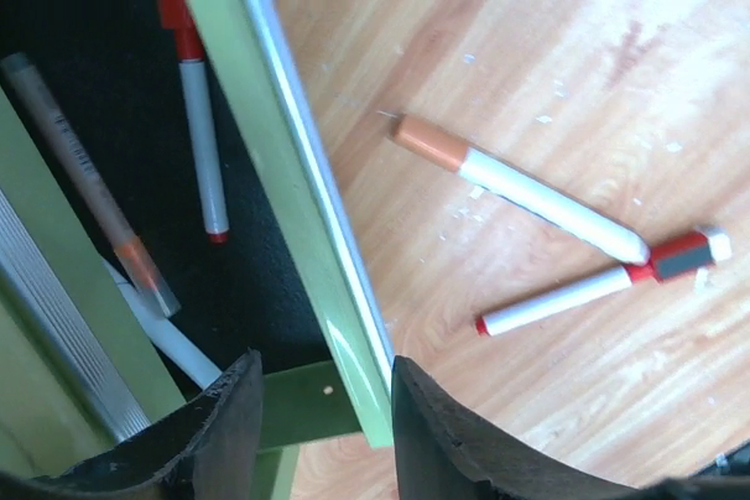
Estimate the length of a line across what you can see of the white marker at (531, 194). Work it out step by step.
Real span ≈ 12.5 cm
Edges: (399, 124), (647, 255)
Span in the image = √((647 − 399)² + (255 − 124)²) = 280 px
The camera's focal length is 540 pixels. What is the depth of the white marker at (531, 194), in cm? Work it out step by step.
Depth = focal length × real span / span in the image = 540 × 12.5 / 280 = 24.1 cm
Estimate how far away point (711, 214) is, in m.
0.231
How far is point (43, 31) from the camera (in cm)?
19.8
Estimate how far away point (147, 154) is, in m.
0.219
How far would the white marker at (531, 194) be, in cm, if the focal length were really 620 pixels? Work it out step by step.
Depth = focal length × real span / span in the image = 620 × 12.5 / 280 = 27.7 cm
